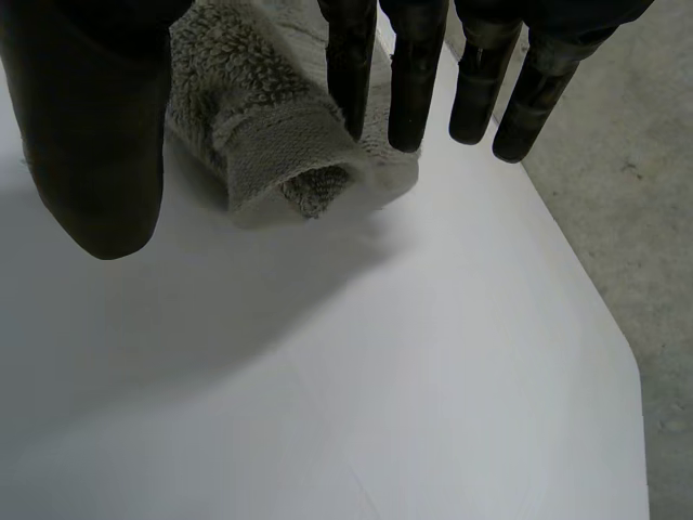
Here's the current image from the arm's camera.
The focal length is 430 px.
Which one's nearer, the spot at [618, 40] or the spot at [616, 316]? -> the spot at [618, 40]
What's the distance from my viewpoint to the spot at [587, 156] in cm? -> 55.3cm
Tell me how far into the scene the spot at [558, 177] sits, measured from the camera. Give it in cm. -> 57.7cm
distance from camera to the spot at [658, 268] in cm? -> 54.2cm
I want to know how far the spot at [558, 177] is from the spot at [658, 268]. Give it in cm. -> 17.0cm
